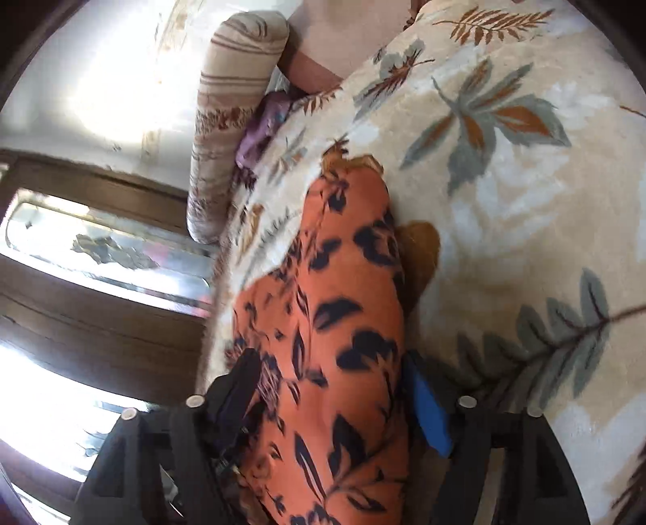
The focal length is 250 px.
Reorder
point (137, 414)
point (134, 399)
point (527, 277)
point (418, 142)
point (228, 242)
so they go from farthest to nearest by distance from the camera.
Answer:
point (134, 399) → point (228, 242) → point (418, 142) → point (527, 277) → point (137, 414)

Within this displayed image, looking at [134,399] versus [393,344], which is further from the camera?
[134,399]

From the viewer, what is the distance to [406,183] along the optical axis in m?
0.175

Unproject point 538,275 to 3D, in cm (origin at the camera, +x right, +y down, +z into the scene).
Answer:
(9.8, -0.4, 8.6)

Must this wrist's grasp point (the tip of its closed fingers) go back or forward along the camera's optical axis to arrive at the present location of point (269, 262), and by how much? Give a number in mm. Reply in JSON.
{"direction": "forward", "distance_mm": 251}

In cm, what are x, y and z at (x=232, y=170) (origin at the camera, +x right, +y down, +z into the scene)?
(-24.4, -29.1, 56.2)

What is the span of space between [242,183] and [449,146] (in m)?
0.599

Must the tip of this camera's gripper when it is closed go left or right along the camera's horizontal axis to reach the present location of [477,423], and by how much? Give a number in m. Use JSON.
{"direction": "right", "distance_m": 0.045}

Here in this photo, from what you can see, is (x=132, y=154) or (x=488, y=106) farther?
(x=132, y=154)

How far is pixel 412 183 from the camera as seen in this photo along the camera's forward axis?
0.171 metres

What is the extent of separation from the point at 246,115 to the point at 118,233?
2.811 feet

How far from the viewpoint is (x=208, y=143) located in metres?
0.429

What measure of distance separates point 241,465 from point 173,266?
1.034 meters

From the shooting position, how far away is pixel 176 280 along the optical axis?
0.957 meters

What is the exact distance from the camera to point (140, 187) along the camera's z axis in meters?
0.876

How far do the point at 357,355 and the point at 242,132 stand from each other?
0.552 m

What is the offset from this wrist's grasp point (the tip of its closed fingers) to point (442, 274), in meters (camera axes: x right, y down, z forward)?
(0.064, -0.042, 0.003)

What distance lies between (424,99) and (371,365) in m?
0.244

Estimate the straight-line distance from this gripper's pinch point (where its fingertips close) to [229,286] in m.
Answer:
0.497

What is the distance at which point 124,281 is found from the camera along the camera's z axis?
79.8cm

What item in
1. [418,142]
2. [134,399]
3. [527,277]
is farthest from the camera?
[134,399]

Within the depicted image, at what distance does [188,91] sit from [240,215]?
59.3 cm

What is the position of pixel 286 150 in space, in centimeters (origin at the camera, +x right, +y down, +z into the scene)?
(-8.6, -27.5, 45.9)

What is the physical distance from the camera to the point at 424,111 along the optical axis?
0.178 metres

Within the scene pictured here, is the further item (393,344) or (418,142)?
(418,142)

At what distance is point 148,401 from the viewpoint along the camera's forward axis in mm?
824

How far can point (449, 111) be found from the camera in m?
0.152
